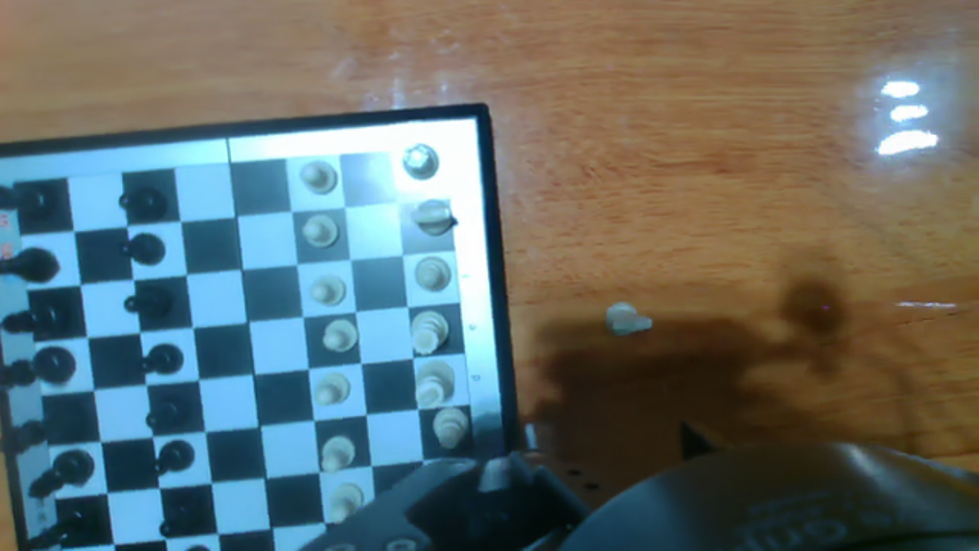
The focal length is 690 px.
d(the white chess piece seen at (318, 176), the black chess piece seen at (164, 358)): 0.101 meters
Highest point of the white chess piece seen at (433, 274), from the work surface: 0.020 meters
